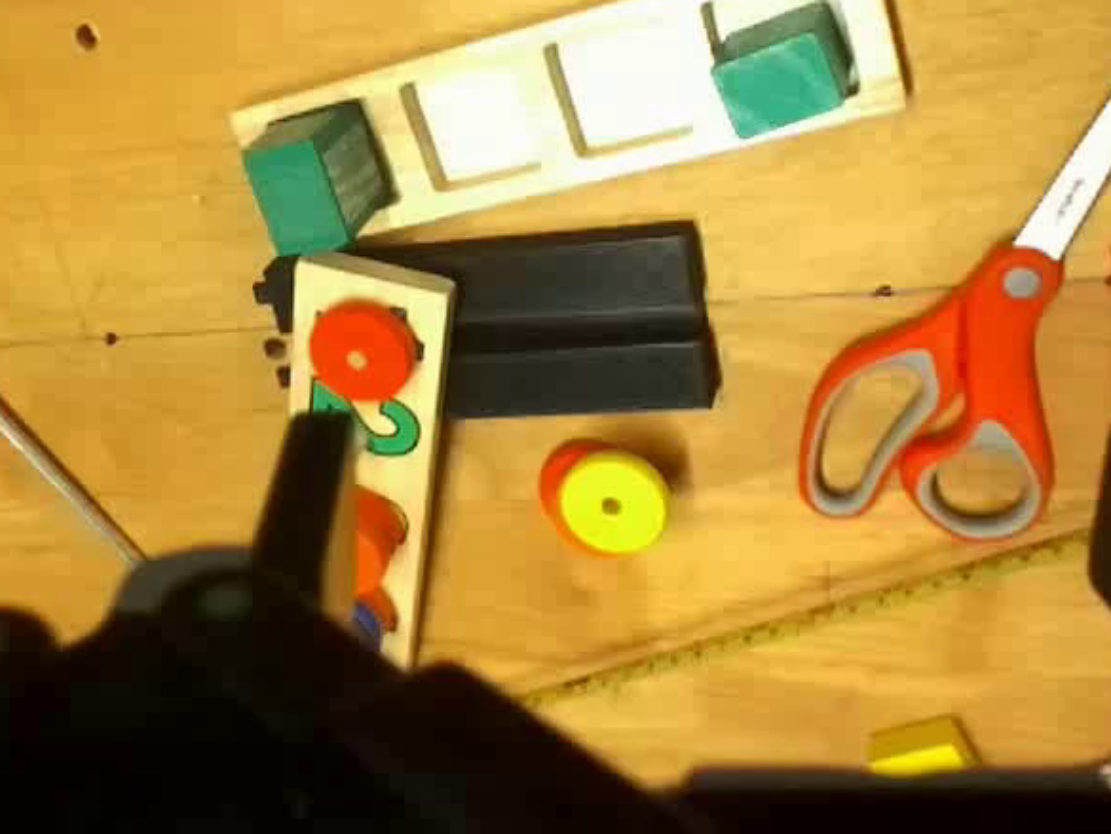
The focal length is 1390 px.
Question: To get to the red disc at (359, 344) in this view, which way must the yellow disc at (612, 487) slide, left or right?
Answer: left

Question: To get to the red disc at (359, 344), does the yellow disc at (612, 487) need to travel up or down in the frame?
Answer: up

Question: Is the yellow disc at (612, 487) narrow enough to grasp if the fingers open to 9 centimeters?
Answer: yes

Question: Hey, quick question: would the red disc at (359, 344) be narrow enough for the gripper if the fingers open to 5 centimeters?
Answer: yes

